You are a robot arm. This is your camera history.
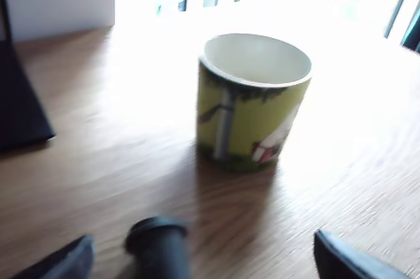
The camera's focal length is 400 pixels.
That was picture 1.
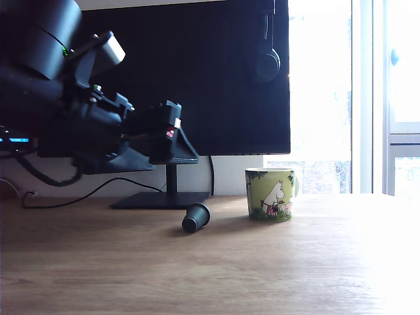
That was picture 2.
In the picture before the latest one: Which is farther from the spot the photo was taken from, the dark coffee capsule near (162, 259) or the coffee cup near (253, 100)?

the coffee cup

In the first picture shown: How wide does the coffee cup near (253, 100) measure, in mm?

72mm

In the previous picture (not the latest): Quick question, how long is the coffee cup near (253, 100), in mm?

106mm

